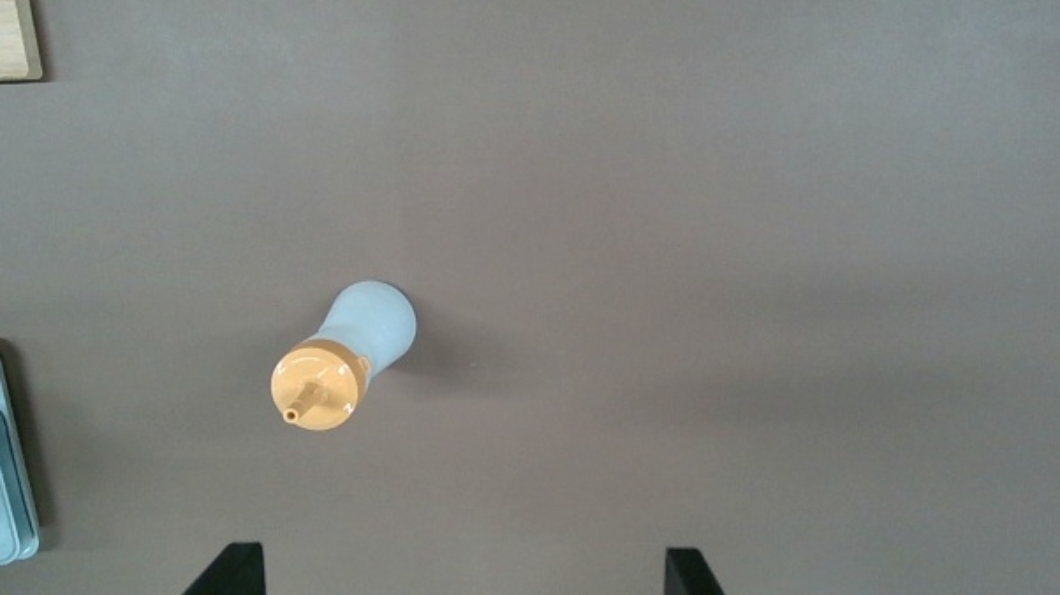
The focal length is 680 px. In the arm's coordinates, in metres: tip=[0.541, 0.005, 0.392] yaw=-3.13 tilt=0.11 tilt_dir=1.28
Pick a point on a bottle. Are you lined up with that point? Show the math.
Bottle: at (344, 354)
Spot straight below the gripper: (512, 280)
Offset right in the picture ≈ -0.096 m
Offset up in the picture ≈ -0.018 m
Picture right, in the arm's axes = (cos(yaw), sin(yaw)) = (cos(-3.13), sin(-3.13)) = (-1.000, -0.012)
Picture up, in the arm's axes = (-sin(yaw), cos(yaw)) = (0.012, -1.000)
Move = offset right * picture right + offset up * picture up = -0.096 * (-1.000, -0.012) + (-0.018) * (0.012, -1.000) = (0.096, 0.019) m
New position = tip + move = (0.541, 0.005) + (0.096, 0.019) = (0.637, 0.024) m
Length of the move = sqrt(0.096^2 + 0.019^2) = 0.098 m
Lined up (within 0.02 m)? 0.098 >= 0.02, so no
